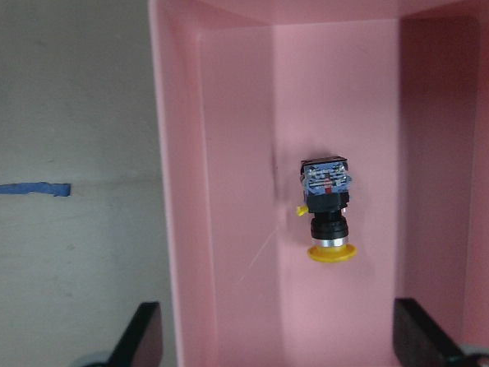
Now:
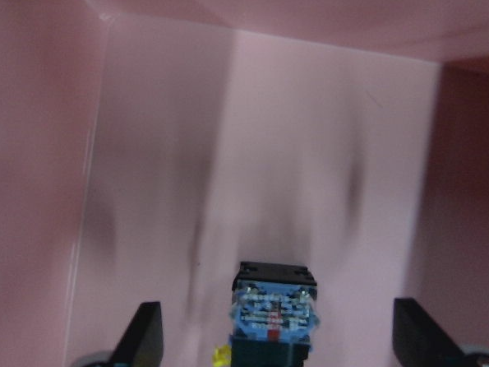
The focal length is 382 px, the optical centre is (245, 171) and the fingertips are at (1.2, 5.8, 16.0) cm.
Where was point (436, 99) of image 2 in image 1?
[400, 41]
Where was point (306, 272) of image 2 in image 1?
[339, 157]
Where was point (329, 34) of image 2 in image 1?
[328, 17]
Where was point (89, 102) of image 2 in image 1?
[197, 87]
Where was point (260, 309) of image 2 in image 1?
[319, 179]
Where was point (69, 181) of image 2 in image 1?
[196, 137]
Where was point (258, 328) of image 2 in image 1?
[319, 188]
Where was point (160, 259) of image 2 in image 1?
[254, 170]
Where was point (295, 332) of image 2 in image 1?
[340, 187]
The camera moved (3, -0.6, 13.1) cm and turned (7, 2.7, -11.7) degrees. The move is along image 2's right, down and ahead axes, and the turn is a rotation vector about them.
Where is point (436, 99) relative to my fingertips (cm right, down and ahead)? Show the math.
Match in image 1: (400, 41)
Lens distortion: small
With the camera's turn undone = (400, 41) rotated by (-7, -2.7, 11.7) degrees = (393, 123)
Parallax in x = 393 − 436 = -43 px
Pixels from centre = 393 − 245 = 148 px
Depth = (focal length × move right − pixels from centre × move ahead) ÷ parallax = (382 × 3 − 148 × 13.1) ÷ (-43) = (1146 − 1938.8) ÷ (-43) = -792.8 ÷ (-43) = 18.4 cm
Right of the camera = (x − centre x) × depth ÷ focal length = (436 − 245) × 18.4 ÷ 382 = 9.2 cm
Down from the camera = (y − centre y) × depth ÷ focal length = (99 − 171) × 18.4 ÷ 382 = -3.5 cm
Offset = (right, down, depth) − fingertips = (9.2, -3.5, 18.4) − (1.2, 5.8, 16.0) = (8.0, -9.3, 2.4) cm
Would closing now pinch that exact spot? no
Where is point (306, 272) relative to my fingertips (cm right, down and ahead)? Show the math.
Match in image 1: (339, 157)
Lens distortion: small
With the camera's turn undone = (339, 157) rotated by (-7, -2.7, 11.7) degrees = (317, 221)
Parallax in y = 221 − 272 = -51 px
Pixels from centre = 221 − 171 = 50 px
Depth = (focal length × move down − pixels from centre × move ahead) ÷ parallax = (382 × (-0.6) − 50 × 13.1) ÷ (-51) = (-229.2 − 655) ÷ (-51) = -884.2 ÷ (-51) = 17.3 cm
Right of the camera = (x − centre x) × depth ÷ focal length = (306 − 245) × 17.3 ÷ 382 = 2.8 cm
Down from the camera = (y − centre y) × depth ÷ focal length = (272 − 171) × 17.3 ÷ 382 = 4.6 cm
Offset = (right, down, depth) − fingertips = (2.8, 4.6, 17.3) − (1.2, 5.8, 16.0) = (1.6, -1.2, 1.3) cm
Would closing now pinch that exact spot? maybe
